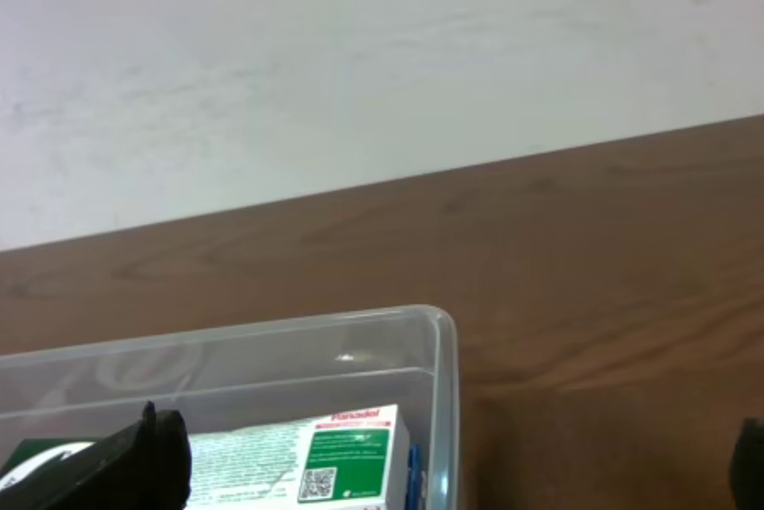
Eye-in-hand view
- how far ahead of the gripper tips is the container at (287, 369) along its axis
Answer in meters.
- around 0.147 m
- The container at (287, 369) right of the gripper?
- no
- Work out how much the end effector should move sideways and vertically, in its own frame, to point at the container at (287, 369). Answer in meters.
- left 0.083 m / down 0.088 m
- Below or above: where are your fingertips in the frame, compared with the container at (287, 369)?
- below
